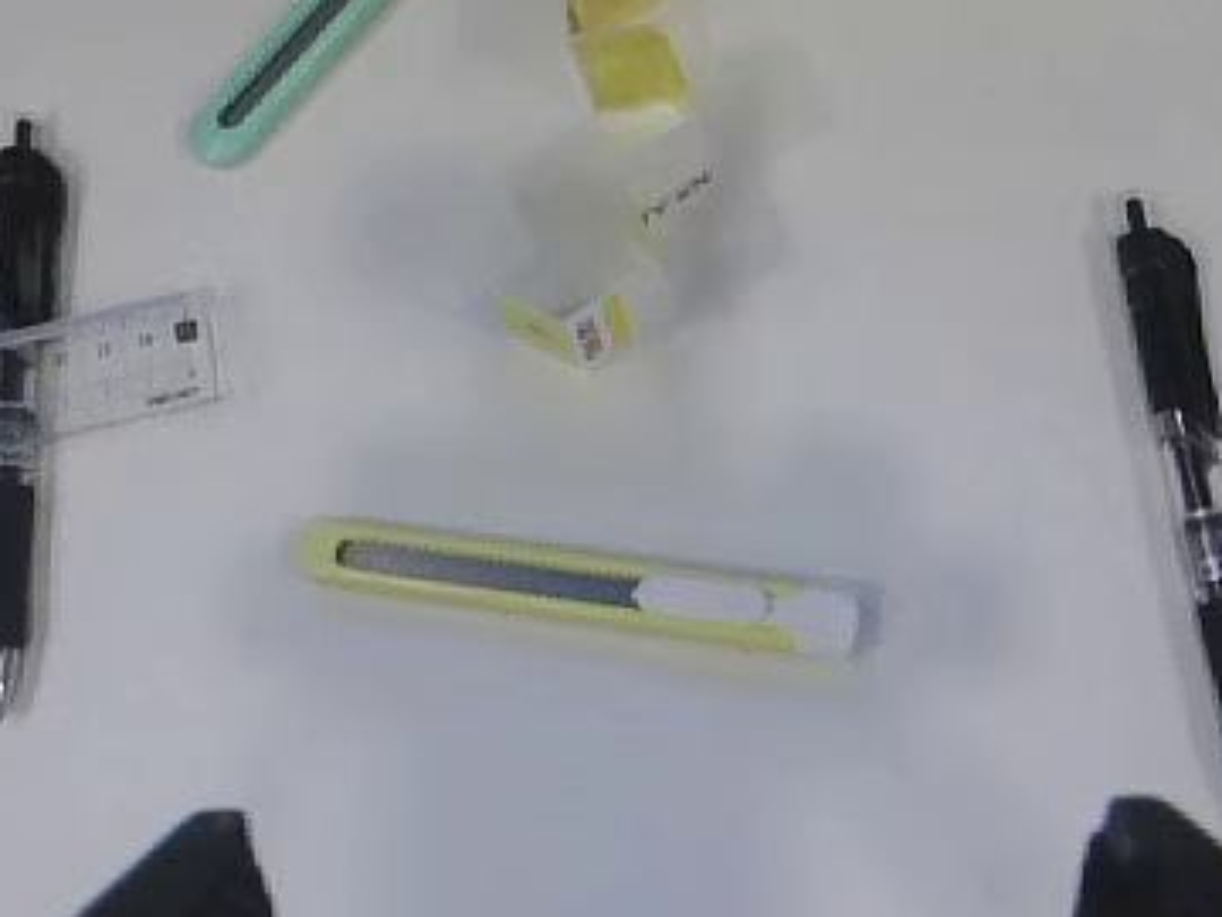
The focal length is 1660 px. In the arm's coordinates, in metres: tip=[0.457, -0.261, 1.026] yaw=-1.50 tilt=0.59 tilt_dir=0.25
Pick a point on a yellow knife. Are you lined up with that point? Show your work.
Yellow knife: at (585, 592)
Spot straight below the gripper: (768, 794)
Offset right in the image: about -0.040 m
Offset up in the image: about 0.044 m
Image right, in the arm's axes = (cos(yaw), sin(yaw)) = (cos(-1.50), sin(-1.50)) = (0.071, -0.997)
Image up, in the arm's axes = (-sin(yaw), cos(yaw)) = (0.997, 0.071)
Move = offset right * image right + offset up * image up = -0.040 * (0.071, -0.997) + 0.044 * (0.997, 0.071) = (0.041, 0.043) m
Target = tip + move = (0.457, -0.261) + (0.041, 0.043) = (0.498, -0.218) m
Length of the move = sqrt(0.041^2 + 0.043^2) = 0.059 m
Lined up (within 0.02 m)? 0.059 >= 0.02, so no
